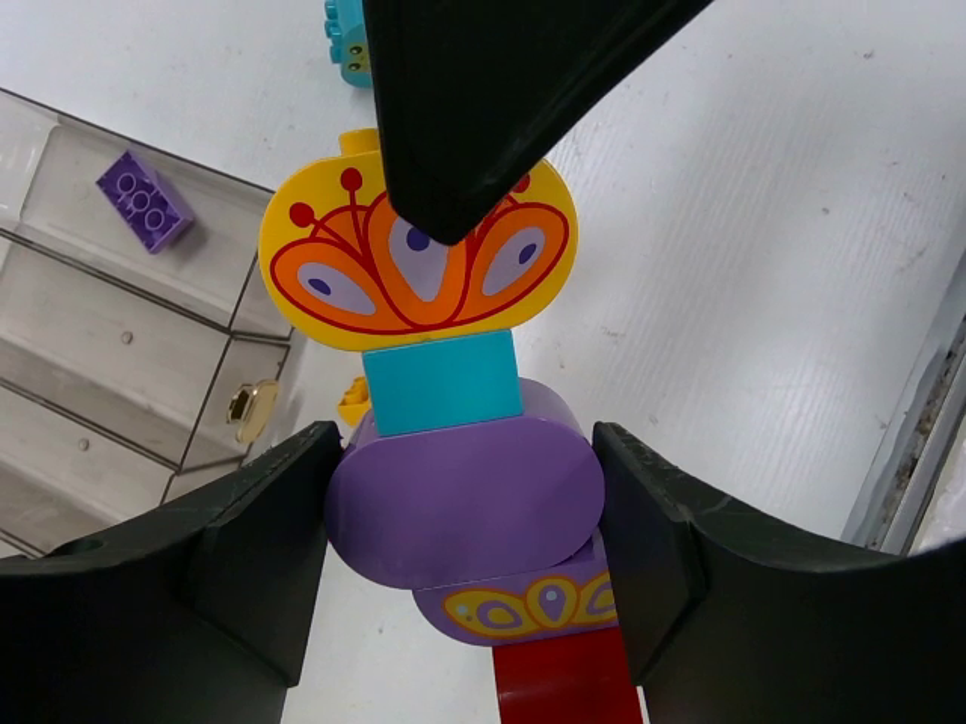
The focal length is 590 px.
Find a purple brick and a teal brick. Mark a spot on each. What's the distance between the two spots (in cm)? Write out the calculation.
Purple brick: at (147, 199), depth ~ 36.8 cm
Teal brick: at (346, 33), depth ~ 31.3 cm
Difference across the image ~ 15.7 cm
Depth difference = 36.8 - 31.3 = 5.5 cm
Total distance = sqrt(difference across the image**2 + depth difference**2) = sqrt(15.7**2 + 5.5**2) = 16.6 cm
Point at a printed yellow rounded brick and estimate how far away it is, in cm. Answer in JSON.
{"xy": [418, 264], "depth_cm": 11.6}
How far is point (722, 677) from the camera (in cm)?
7.0
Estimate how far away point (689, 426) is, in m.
0.33
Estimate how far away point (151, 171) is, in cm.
37.0
